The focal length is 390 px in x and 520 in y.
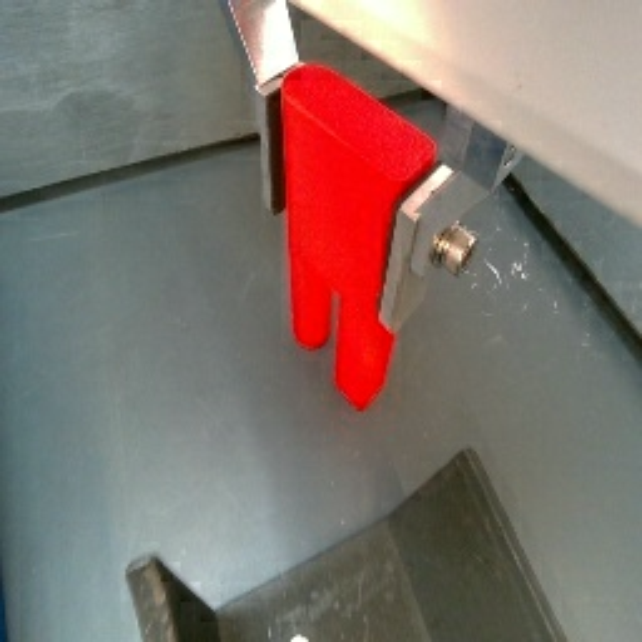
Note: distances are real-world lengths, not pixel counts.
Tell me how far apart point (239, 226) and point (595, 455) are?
0.673ft

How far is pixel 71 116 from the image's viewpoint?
0.786 feet

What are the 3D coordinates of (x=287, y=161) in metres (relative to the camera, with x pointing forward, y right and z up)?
(0.139, -0.009, 0.043)

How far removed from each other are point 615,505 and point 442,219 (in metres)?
0.14

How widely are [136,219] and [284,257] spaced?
0.312 feet

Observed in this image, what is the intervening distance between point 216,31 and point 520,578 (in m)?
0.27

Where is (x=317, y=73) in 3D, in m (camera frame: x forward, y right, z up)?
(0.129, 0.001, 0.062)

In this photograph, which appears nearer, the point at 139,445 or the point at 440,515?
the point at 440,515

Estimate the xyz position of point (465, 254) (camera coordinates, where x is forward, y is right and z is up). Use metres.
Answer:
(0.104, 0.040, 0.014)

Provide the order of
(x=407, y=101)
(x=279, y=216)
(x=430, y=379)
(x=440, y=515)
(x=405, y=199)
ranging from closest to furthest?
(x=405, y=199) → (x=440, y=515) → (x=430, y=379) → (x=279, y=216) → (x=407, y=101)

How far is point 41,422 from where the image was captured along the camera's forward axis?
0.18m

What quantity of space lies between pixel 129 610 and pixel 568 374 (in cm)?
21.4

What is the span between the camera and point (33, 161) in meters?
0.24

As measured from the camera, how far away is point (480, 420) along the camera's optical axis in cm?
18.5

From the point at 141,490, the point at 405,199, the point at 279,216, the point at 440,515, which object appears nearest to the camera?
the point at 405,199

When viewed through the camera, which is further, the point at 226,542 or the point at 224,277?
the point at 224,277

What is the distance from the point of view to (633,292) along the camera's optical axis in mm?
198

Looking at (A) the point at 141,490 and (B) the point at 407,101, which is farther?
(B) the point at 407,101

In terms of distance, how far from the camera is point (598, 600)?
15.1 centimetres

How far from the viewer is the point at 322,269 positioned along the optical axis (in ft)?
0.50

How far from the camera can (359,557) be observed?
5.94 inches

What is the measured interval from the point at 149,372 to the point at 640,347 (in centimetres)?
25.0

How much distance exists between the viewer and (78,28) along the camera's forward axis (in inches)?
9.20
